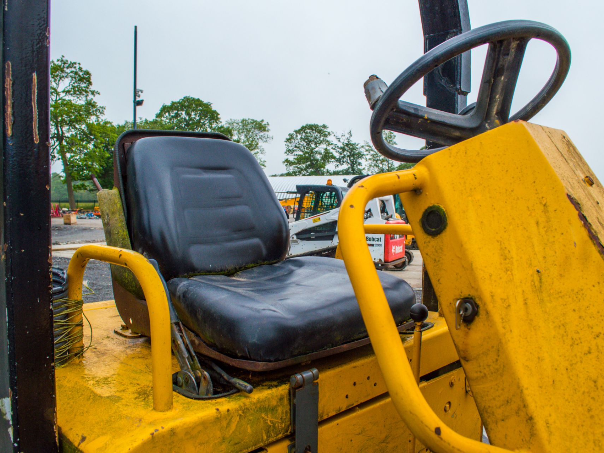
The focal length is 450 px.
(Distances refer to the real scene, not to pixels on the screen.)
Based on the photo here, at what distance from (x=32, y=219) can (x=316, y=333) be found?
27.0 inches

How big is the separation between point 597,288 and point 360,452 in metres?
0.75

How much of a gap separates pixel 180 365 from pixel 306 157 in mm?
59949

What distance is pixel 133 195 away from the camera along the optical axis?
1.60 metres

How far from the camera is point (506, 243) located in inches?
33.9

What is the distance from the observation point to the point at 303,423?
1087mm

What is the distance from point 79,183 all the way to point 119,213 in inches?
1676

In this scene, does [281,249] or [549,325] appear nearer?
[549,325]

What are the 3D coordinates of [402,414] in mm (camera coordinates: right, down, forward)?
(177, 332, 790)

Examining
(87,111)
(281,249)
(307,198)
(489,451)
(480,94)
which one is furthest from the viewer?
(87,111)

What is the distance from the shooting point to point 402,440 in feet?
4.39

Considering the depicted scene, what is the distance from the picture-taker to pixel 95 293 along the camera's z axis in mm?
5387

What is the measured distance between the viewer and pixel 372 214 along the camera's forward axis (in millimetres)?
8358

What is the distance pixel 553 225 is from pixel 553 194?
0.20ft

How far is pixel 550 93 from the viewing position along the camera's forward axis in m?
1.48

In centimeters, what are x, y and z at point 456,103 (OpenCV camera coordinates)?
(71, -57, 206)

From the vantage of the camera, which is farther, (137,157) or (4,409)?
(137,157)

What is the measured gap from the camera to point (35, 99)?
2.75 feet

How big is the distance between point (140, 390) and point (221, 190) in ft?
2.91

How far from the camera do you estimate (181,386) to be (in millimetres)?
1120

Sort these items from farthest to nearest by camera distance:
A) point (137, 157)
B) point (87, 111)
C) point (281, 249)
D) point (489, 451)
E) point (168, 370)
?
point (87, 111)
point (281, 249)
point (137, 157)
point (168, 370)
point (489, 451)

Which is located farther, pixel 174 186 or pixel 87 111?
pixel 87 111

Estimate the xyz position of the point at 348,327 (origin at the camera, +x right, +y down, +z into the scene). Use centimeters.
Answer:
(13, 28, 123)
